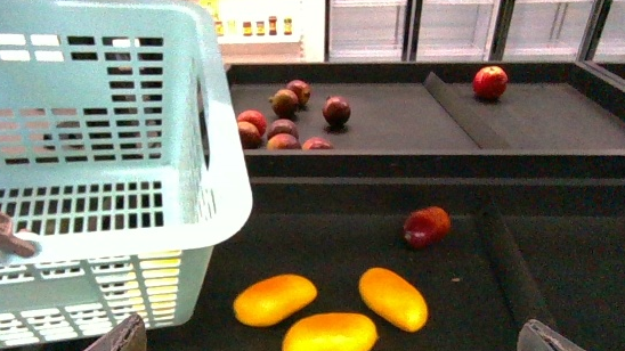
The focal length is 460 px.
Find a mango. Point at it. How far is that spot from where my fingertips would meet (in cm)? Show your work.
Where the fingertips would meet: at (330, 334), depth ~ 10.0 cm
Mango: at (329, 339), depth ~ 53.9 cm
Ahead = object depth - fingertip depth = 53.9 - 10.0 = 43.9 cm
Right of the fingertips ~ 3.3 cm
Down from the fingertips ~ 10.4 cm
Straight-line distance = sqrt(ahead**2 + right**2 + down**2) = sqrt(43.9**2 + 3.3**2 + 10.4**2) = 45.2 cm
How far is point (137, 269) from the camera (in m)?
0.281
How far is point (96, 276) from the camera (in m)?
0.282
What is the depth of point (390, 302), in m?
0.599
